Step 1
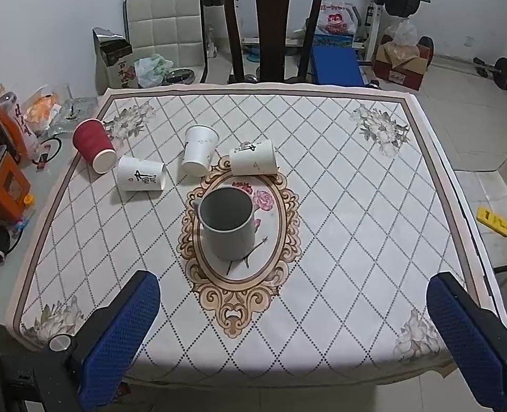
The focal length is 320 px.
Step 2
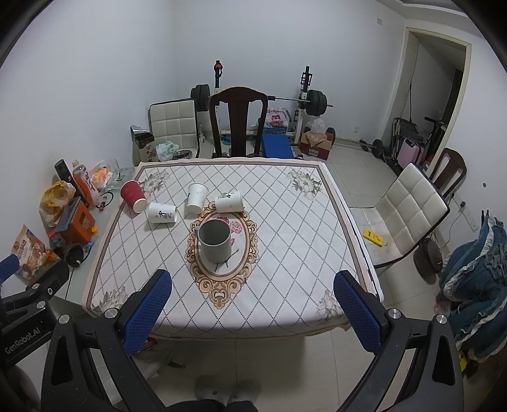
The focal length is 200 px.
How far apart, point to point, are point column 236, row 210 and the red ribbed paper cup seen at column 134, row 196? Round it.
roughly 0.37 m
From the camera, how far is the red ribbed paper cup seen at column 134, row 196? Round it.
roughly 0.60 m
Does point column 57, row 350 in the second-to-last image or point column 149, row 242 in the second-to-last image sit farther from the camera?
point column 149, row 242 in the second-to-last image
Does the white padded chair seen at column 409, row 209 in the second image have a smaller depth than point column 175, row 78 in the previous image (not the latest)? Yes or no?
yes
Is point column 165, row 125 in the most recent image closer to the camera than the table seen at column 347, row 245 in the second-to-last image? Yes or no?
no
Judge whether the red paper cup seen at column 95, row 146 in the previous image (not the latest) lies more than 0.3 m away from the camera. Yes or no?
yes
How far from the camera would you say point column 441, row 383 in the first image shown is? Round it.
roughly 0.94 m
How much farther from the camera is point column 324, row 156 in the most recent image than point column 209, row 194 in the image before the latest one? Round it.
1.77 m
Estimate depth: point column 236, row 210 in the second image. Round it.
roughly 0.63 m
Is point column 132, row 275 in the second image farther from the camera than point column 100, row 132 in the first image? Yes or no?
no
